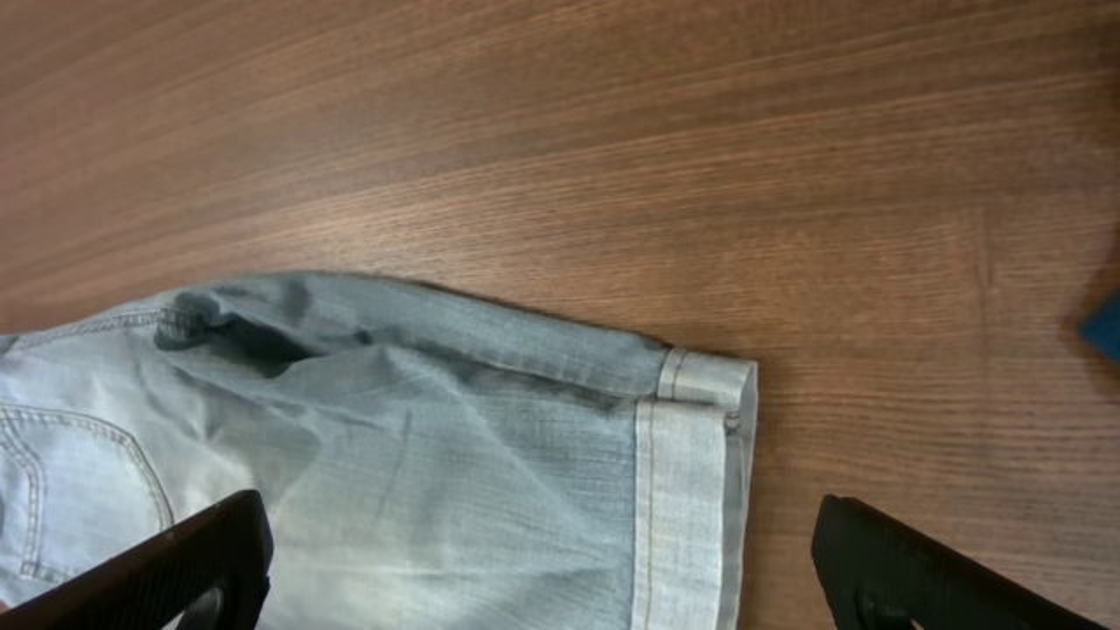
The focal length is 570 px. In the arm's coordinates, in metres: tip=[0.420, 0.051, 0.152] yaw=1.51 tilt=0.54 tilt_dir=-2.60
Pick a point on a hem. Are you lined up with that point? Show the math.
Hem: at (690, 473)
Spot straight below the gripper: (665, 405)
Error right in the image ≈ 0.010 m
Error up in the image ≈ -0.025 m
Image right, in the arm's axes = (cos(yaw), sin(yaw)) = (cos(1.51), sin(1.51)) = (0.061, 0.998)
Image up, in the arm's axes = (-sin(yaw), cos(yaw)) = (-0.998, 0.061)
Move = error right × image right + error up × image up = 0.010 × (0.061, 0.998) + (-0.025) × (-0.998, 0.061) = (0.026, 0.008) m
Goal = tip + move = (0.420, 0.051) + (0.026, 0.008) = (0.446, 0.059) m
Distance to move = √(0.026² + 0.008²) = 0.027 m
Lined up (within 0.02 m)? 0.027 ≥ 0.02, so no
